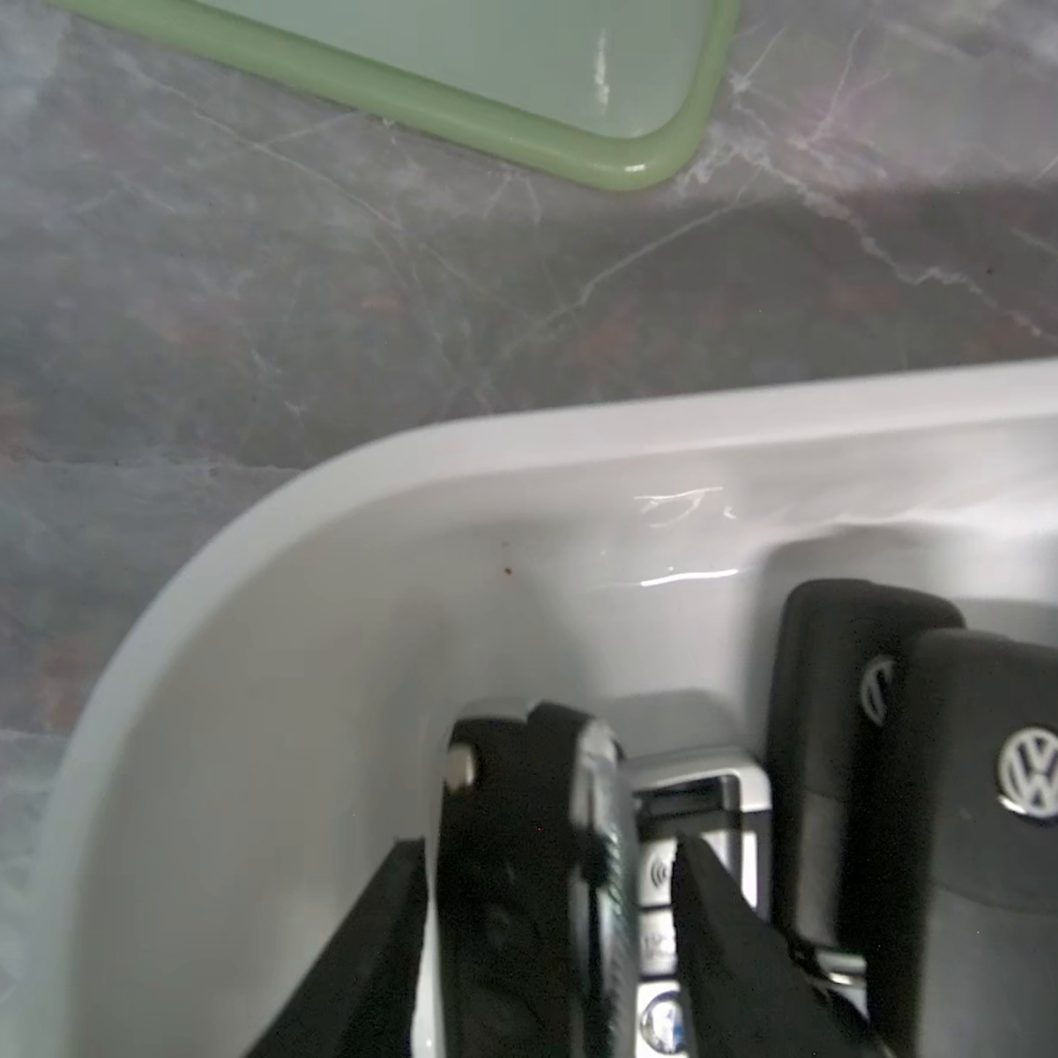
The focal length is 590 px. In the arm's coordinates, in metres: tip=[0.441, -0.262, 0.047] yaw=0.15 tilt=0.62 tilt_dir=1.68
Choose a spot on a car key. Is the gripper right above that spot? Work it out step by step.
Car key: pixel (517, 826)
Spot straight below the gripper: (560, 867)
Error right in the picture ≈ -0.006 m
Error up in the picture ≈ 0.008 m
Picture right, in the arm's axes = (cos(yaw), sin(yaw)) = (cos(0.15), sin(0.15)) = (0.989, 0.149)
Picture up, in the arm's axes = (-sin(yaw), cos(yaw)) = (-0.149, 0.989)
Move = error right · picture right + error up · picture up = -0.006 · (0.989, 0.149) + 0.008 · (-0.149, 0.989) = (-0.007, 0.007) m
Goal = tip + move = (0.441, -0.262) + (-0.007, 0.007) = (0.434, -0.255) m
Length of the move = √((-0.007)² + 0.007²) = 0.010 m
Lined up (within 0.02 m)? 0.010 < 0.02, so yes
